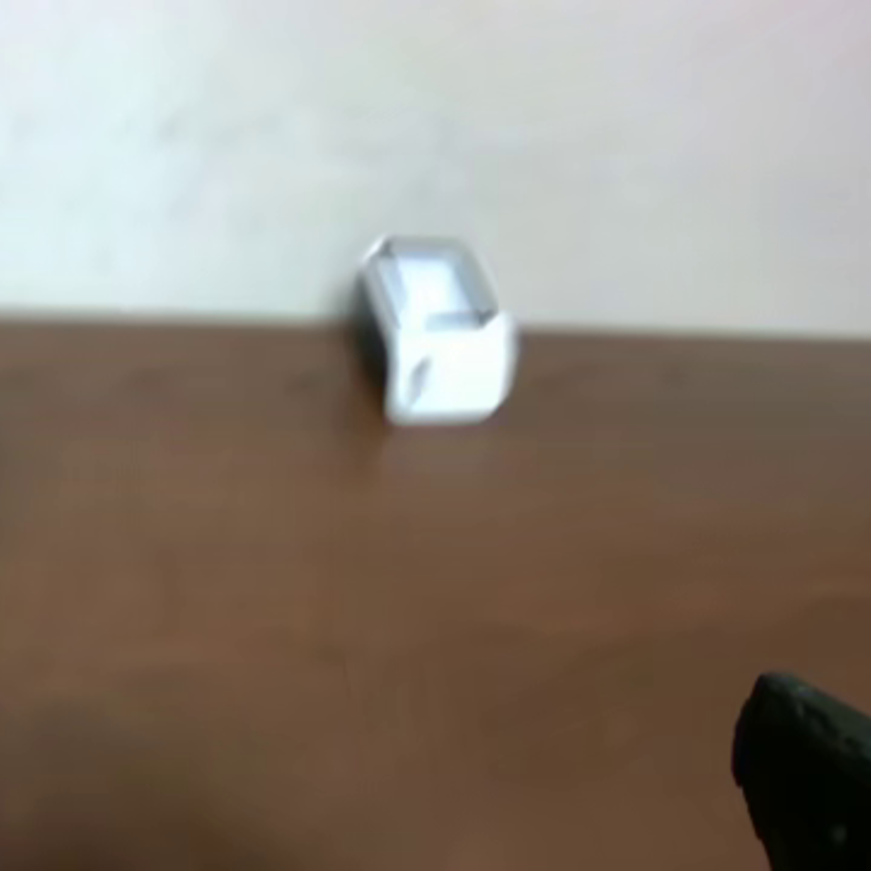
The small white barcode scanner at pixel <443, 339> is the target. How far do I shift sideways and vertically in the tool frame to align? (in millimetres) 62 millimetres right and 100 millimetres down
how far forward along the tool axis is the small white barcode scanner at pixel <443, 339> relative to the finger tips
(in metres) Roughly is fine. 0.43 metres
